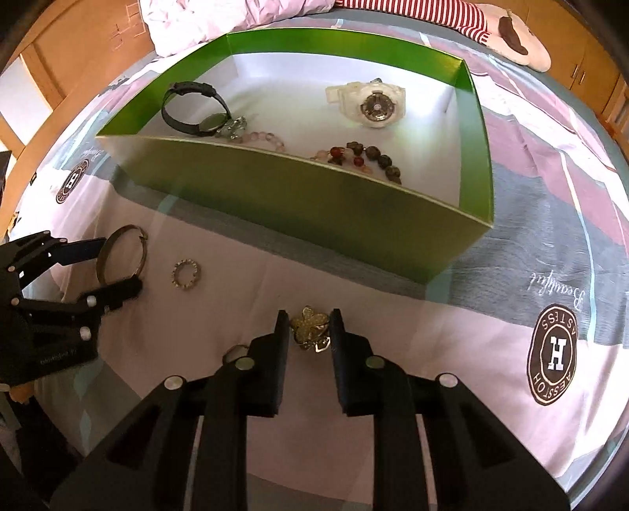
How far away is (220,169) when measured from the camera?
11.0 centimetres

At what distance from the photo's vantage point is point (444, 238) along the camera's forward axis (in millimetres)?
88

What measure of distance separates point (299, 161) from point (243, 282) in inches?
3.38

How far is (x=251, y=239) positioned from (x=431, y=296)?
0.387 feet

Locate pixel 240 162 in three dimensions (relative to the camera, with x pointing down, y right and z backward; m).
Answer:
(-0.041, -0.031, -0.099)

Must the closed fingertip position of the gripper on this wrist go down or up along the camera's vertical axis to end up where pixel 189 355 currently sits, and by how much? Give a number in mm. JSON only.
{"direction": "down", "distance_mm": 25}

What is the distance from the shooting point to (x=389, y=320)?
0.128 meters

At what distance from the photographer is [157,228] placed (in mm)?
164

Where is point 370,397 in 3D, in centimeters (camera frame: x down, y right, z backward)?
(4.4, 1.9, -6.5)

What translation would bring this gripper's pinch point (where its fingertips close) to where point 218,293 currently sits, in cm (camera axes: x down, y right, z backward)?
(-1.4, -5.8, -1.2)

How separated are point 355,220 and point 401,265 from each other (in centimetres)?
4.2

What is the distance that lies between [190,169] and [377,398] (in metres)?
0.142

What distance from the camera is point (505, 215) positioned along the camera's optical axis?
147 mm

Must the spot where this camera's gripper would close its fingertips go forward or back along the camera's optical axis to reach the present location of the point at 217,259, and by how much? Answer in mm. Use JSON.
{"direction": "forward", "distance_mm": 21}

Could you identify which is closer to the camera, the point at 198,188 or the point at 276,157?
the point at 276,157

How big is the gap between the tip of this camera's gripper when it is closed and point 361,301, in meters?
0.030

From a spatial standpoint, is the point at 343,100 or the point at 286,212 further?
the point at 343,100

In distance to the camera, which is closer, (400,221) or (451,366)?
(400,221)

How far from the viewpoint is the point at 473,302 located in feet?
0.413

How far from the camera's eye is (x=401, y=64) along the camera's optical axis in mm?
171

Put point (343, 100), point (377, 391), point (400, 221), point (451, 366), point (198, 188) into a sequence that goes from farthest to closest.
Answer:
point (343, 100) > point (198, 188) > point (451, 366) > point (400, 221) > point (377, 391)

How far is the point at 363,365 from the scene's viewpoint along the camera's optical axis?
7.8 centimetres

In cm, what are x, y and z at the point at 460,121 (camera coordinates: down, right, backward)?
(-10.1, 11.3, -13.5)

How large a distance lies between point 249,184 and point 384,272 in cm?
9.0

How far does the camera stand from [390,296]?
134 millimetres

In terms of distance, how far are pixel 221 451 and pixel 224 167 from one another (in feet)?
0.372

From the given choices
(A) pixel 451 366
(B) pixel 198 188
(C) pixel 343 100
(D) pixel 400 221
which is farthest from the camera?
(C) pixel 343 100
